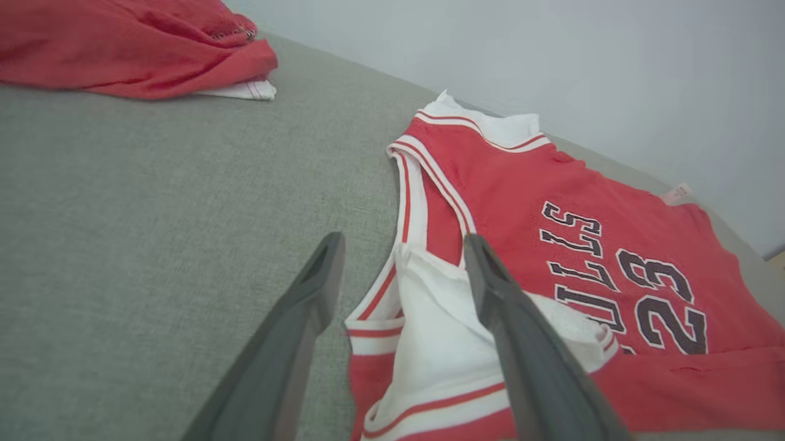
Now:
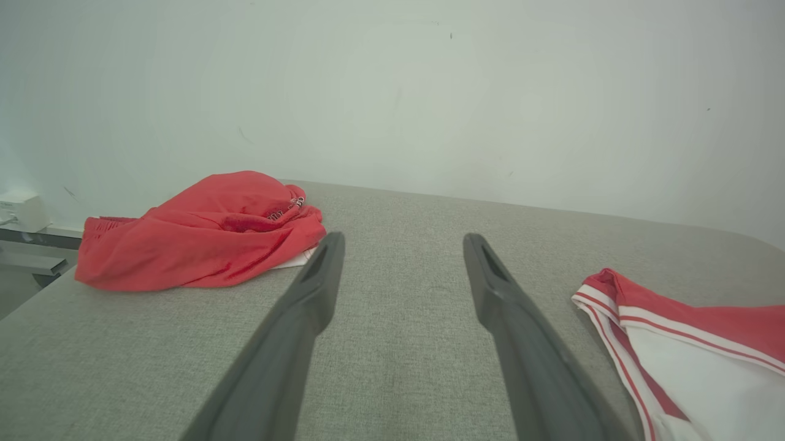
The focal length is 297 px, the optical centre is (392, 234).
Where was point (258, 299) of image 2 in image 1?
[184, 120]
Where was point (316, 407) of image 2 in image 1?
[243, 231]
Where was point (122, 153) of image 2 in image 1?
out of view
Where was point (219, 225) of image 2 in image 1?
[138, 19]
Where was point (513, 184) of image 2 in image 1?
[490, 97]
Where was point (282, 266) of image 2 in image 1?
[218, 93]
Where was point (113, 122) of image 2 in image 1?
out of view
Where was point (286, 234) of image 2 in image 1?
[227, 54]
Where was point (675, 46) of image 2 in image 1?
out of view
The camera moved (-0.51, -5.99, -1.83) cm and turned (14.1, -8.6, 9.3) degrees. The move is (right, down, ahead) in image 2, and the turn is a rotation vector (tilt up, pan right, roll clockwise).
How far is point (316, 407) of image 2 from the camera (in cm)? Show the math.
Same point in image 1: (243, 231)
Lens distortion: small
Corrected for the turn = (243, 231) rotated by (-14.1, 8.6, -9.3) degrees = (298, 324)
Disparity in y = 324 - 407 = -83 px
Pixels from centre = 324 - 234 = 90 px
Depth = (focal length * move down - pixels from centre * move ahead) / disparity = (297 * (-5.99) - 90 * (-1.83)) / (-83) = (-1779.03 - (-164.7)) / (-83) = -1614.33 / (-83) = 19.4 cm
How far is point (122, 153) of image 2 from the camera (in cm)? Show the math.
Same point in image 1: out of view, so can't triangulate
Depth by eye ≈ 63.4 cm
